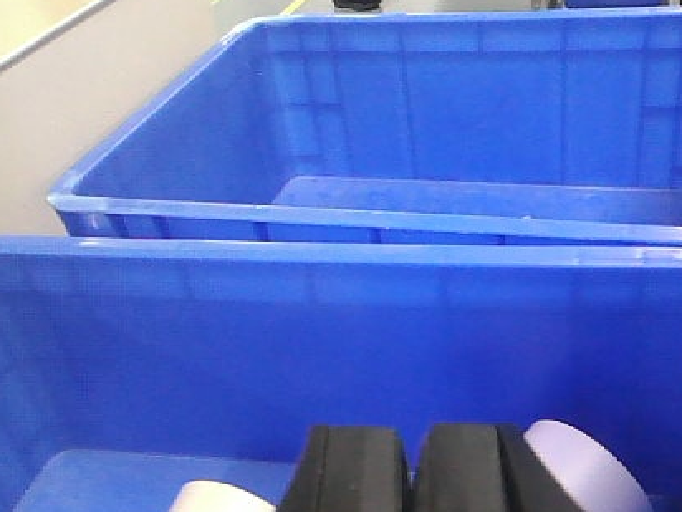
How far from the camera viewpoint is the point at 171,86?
60.6cm

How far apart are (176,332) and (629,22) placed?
1.320ft

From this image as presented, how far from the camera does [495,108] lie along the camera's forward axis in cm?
67.4

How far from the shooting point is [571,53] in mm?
626

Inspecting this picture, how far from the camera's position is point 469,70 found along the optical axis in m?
0.66

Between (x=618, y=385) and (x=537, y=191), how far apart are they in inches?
12.88

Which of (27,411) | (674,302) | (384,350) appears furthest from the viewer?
(27,411)

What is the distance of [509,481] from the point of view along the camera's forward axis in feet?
0.32

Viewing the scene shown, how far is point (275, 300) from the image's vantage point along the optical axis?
418 mm

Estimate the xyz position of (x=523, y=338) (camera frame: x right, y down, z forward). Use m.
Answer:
(0.089, 0.040, 0.391)

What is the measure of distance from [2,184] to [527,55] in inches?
15.36

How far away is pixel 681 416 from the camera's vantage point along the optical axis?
38.9 cm

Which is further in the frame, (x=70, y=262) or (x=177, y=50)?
(x=177, y=50)

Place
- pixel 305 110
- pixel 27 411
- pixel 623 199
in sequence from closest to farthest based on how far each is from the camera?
1. pixel 27 411
2. pixel 623 199
3. pixel 305 110

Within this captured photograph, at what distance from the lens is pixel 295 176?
76.3 cm

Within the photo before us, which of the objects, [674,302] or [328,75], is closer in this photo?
[674,302]

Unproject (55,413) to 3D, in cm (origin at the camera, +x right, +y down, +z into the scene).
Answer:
(-17.2, 9.5, 51.1)

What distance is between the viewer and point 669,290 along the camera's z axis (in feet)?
1.17

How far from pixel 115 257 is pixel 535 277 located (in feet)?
0.70

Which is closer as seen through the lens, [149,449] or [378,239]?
[378,239]

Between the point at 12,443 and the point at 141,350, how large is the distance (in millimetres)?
103

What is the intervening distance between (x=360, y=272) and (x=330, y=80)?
0.36m

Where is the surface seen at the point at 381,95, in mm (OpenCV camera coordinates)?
(35, -139, 705)
